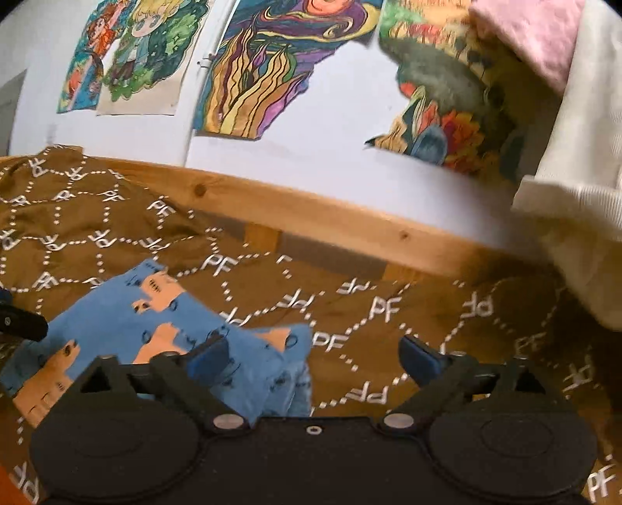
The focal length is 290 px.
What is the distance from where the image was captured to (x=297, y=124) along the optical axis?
0.406m

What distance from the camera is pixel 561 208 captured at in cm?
14.5

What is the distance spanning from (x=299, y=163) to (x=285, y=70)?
0.524 feet

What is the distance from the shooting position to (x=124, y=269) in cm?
28.9

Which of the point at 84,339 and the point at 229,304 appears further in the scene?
the point at 229,304

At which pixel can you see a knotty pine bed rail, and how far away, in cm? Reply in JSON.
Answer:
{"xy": [311, 211], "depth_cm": 37.0}

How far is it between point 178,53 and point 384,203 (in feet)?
1.567

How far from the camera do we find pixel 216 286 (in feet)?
1.025

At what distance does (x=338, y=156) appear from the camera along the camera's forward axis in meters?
0.407

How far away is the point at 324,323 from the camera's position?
29.7 cm

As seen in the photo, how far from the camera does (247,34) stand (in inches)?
14.55

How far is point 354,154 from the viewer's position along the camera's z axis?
40.2cm

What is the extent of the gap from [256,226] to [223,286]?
109mm

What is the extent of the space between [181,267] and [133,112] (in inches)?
15.84

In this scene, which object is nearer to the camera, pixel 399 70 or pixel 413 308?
pixel 413 308

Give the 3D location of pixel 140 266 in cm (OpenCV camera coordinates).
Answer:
(-17.3, -0.2, 25.2)

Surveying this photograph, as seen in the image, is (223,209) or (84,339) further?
(223,209)

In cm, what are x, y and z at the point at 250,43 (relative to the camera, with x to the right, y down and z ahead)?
(-10.8, -38.1, 37.4)
